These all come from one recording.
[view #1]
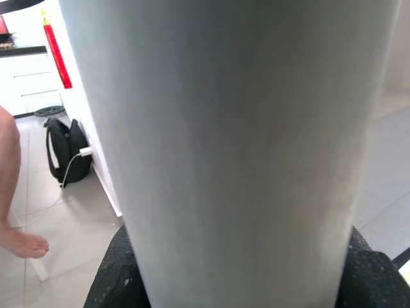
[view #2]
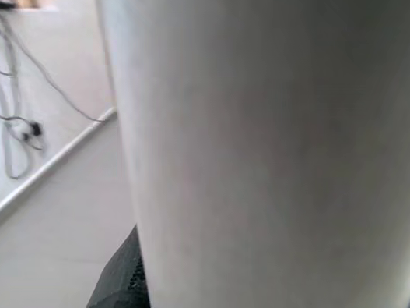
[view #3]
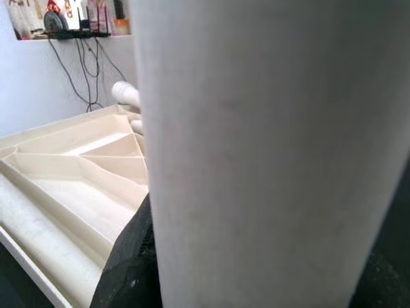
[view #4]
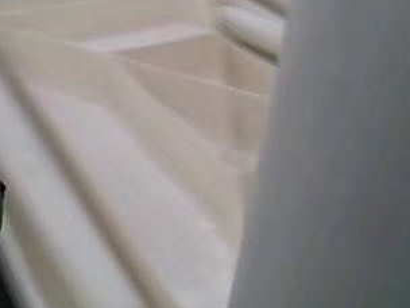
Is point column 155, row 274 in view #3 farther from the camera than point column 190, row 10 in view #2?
Yes.

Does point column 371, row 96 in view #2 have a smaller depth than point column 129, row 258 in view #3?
Yes.

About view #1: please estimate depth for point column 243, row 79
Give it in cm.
4.4 cm.

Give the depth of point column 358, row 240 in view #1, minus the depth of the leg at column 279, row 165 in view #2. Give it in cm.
2.0 cm.

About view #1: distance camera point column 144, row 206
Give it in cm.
5.9 cm.

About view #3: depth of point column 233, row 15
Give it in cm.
4.3 cm.

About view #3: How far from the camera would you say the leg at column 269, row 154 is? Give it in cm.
4.9 cm.

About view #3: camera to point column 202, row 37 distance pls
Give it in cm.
4.4 cm.

